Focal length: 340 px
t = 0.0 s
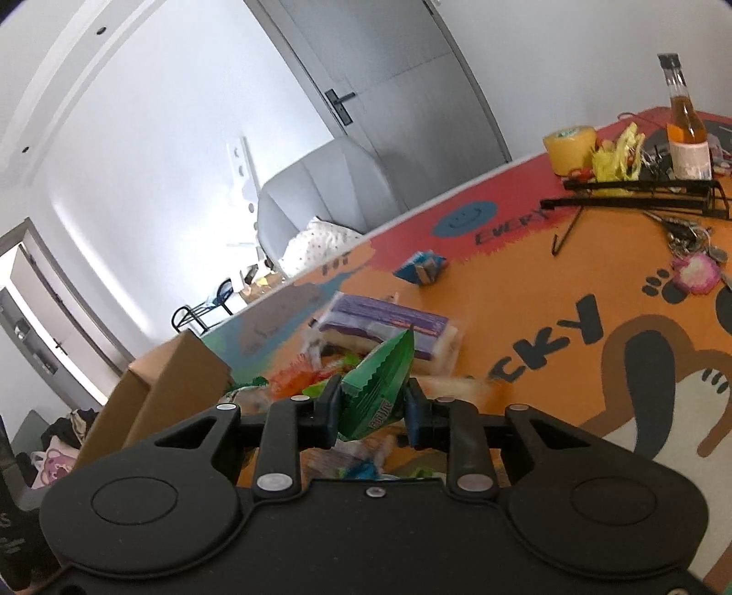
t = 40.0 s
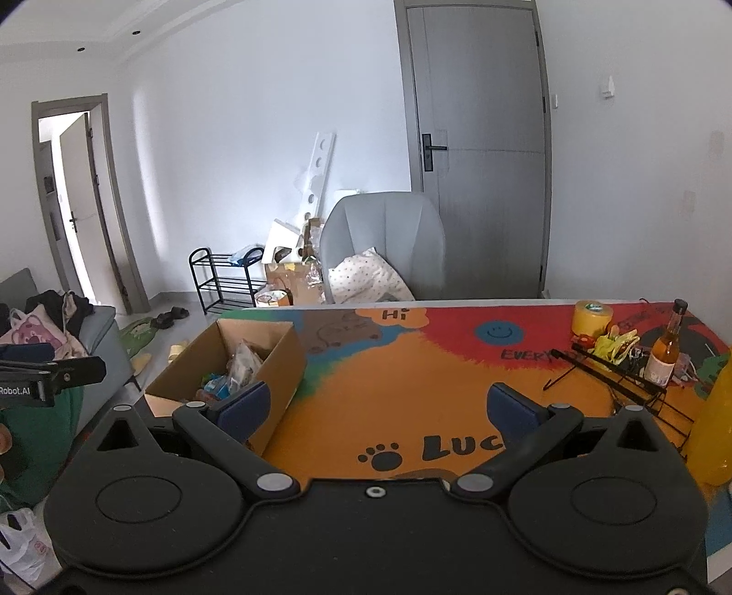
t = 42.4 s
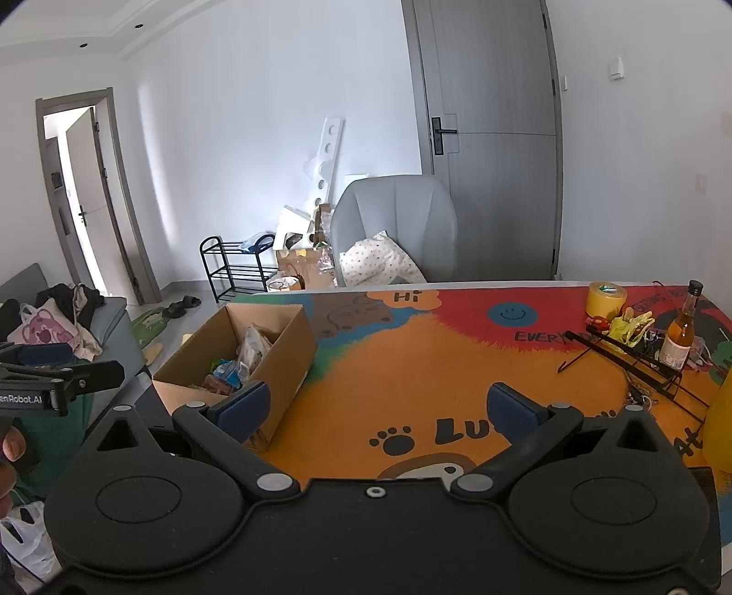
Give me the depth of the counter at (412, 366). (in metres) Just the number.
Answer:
0.52
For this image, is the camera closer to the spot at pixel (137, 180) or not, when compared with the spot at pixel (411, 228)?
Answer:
No.
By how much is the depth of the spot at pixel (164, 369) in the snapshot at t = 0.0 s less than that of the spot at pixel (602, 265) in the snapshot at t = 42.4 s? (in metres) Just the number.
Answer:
1.04
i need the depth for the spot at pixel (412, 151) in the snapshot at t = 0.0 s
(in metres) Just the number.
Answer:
1.87
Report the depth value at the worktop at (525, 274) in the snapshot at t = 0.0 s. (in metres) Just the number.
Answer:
0.29
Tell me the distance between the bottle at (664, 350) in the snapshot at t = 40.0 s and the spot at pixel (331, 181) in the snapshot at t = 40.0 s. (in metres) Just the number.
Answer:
2.07
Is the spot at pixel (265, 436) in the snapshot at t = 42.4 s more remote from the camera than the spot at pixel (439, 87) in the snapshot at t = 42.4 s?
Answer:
No.
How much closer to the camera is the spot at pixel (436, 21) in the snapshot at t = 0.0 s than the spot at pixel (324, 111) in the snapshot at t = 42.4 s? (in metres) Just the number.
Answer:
0.50
